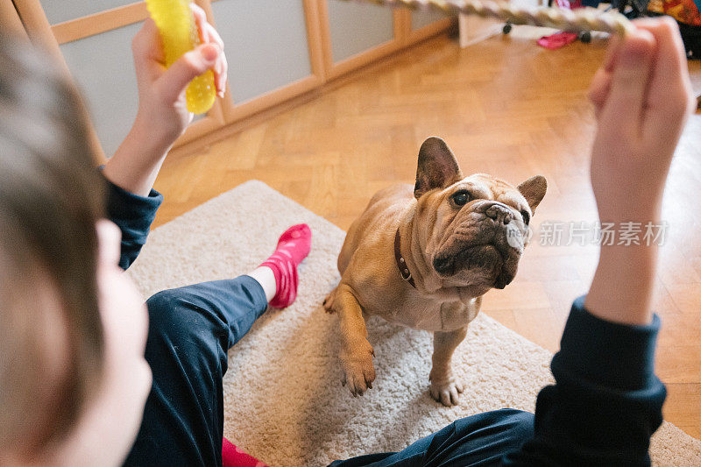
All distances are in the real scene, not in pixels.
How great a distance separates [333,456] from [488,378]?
44 centimetres

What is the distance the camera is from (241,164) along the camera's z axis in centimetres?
213

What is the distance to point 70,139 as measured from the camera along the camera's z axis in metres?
0.28

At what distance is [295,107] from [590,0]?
2066 millimetres

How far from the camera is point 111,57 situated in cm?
190

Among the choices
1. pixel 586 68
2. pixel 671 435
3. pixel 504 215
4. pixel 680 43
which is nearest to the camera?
pixel 680 43

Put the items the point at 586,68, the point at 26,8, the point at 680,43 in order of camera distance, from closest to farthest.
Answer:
1. the point at 680,43
2. the point at 26,8
3. the point at 586,68

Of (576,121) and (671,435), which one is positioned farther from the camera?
(576,121)

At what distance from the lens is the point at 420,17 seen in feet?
10.0

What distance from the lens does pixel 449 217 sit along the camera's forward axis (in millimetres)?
866

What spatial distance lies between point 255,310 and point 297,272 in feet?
1.01

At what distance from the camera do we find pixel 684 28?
8.35 ft

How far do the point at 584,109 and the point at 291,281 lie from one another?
1786 mm

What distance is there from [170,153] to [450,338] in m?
1.71

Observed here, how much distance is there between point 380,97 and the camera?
261 centimetres

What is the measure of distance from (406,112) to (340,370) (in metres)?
1.61

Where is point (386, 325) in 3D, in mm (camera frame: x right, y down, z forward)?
(105, 265, 1333)

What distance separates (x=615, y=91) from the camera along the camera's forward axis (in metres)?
0.35

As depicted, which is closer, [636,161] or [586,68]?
[636,161]

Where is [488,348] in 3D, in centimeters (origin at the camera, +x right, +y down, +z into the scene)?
(37, 31, 125)

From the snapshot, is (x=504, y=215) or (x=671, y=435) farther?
(x=671, y=435)

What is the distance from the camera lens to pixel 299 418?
3.68ft

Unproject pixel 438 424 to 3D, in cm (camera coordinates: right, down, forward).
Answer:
(21, 45, 110)
